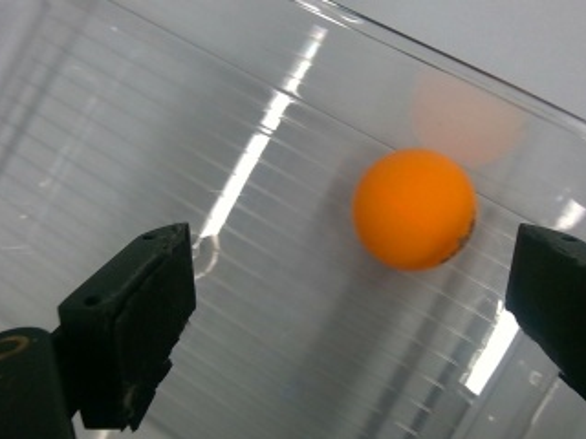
[request] I'd like the distance from the camera to the point at column 341, row 77. Measure in cm.
[reply] 16.8 cm
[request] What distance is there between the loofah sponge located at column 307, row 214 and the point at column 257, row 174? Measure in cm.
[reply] can't see any loofah sponge
[request] camera to the orange ball distance pls
Measure in cm.
[reply] 11.6 cm
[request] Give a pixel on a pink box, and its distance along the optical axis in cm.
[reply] not visible
[request] How far into the scene is the point at column 297, row 185, counting from the camera? Measure in cm.
[reply] 16.9 cm
